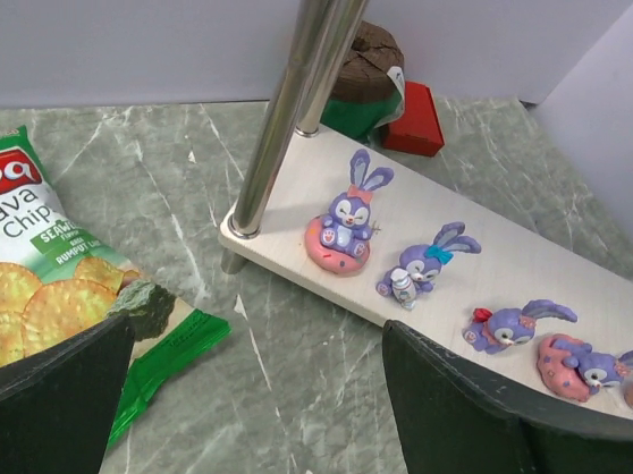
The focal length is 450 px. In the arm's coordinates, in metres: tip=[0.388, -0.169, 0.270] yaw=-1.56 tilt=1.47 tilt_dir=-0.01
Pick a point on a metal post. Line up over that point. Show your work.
Metal post: pixel (338, 40)
Spot straight below the gripper: (186, 466)
Offset right in the image: about 0.079 m
Offset up in the image: about 0.327 m
Image right, in the arm's axes = (cos(yaw), sin(yaw)) = (cos(-1.56), sin(-1.56)) = (0.011, -1.000)
Image up, in the arm's axes = (-sin(yaw), cos(yaw)) = (1.000, 0.011)
Move = offset right * image right + offset up * image up = 0.079 * (0.011, -1.000) + 0.327 * (1.000, 0.011) = (0.328, -0.075) m
Goal = tip + move = (0.388, -0.169) + (0.328, -0.075) = (0.716, -0.244) m
Distance to move = sqrt(0.328^2 + (-0.075)^2) = 0.336 m
Lined up already (within 0.02 m)? 0.336 >= 0.02, so no
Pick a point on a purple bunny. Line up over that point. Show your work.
Purple bunny: pixel (495, 331)
Spot straight below the gripper: (186, 466)
Offset right in the image: about 0.234 m
Offset up in the image: about 0.099 m
Image right, in the arm's axes = (cos(yaw), sin(yaw)) = (cos(-1.56), sin(-1.56)) = (0.011, -1.000)
Image up, in the arm's axes = (-sin(yaw), cos(yaw)) = (1.000, 0.011)
Move = offset right * image right + offset up * image up = 0.234 * (0.011, -1.000) + 0.099 * (1.000, 0.011) = (0.102, -0.233) m
Goal = tip + move = (0.388, -0.169) + (0.102, -0.233) = (0.490, -0.402) m
Distance to move = sqrt(0.102^2 + (-0.233)^2) = 0.254 m
Lined up already (within 0.02 m)? 0.254 >= 0.02, so no
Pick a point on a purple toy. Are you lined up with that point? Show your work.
Purple toy: pixel (422, 260)
Spot straight below the gripper: (186, 466)
Offset right in the image: about 0.165 m
Offset up in the image: about 0.147 m
Image right, in the arm's axes = (cos(yaw), sin(yaw)) = (cos(-1.56), sin(-1.56)) = (0.011, -1.000)
Image up, in the arm's axes = (-sin(yaw), cos(yaw)) = (1.000, 0.011)
Move = offset right * image right + offset up * image up = 0.165 * (0.011, -1.000) + 0.147 * (1.000, 0.011) = (0.149, -0.163) m
Goal = tip + move = (0.388, -0.169) + (0.149, -0.163) = (0.537, -0.332) m
Distance to move = sqrt(0.149^2 + (-0.163)^2) = 0.221 m
Lined up (within 0.02 m)? 0.221 >= 0.02, so no
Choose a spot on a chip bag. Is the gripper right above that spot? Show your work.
Chip bag: pixel (10, 278)
Spot straight below the gripper: (186, 466)
Offset right in the image: about -0.141 m
Offset up in the image: about 0.097 m
Image right, in the arm's axes = (cos(yaw), sin(yaw)) = (cos(-1.56), sin(-1.56)) = (0.011, -1.000)
Image up, in the arm's axes = (-sin(yaw), cos(yaw)) = (1.000, 0.011)
Move = offset right * image right + offset up * image up = -0.141 * (0.011, -1.000) + 0.097 * (1.000, 0.011) = (0.095, 0.142) m
Goal = tip + move = (0.388, -0.169) + (0.095, 0.142) = (0.483, -0.027) m
Distance to move = sqrt(0.095^2 + 0.142^2) = 0.171 m
Lined up (within 0.02 m)? 0.171 >= 0.02, so no
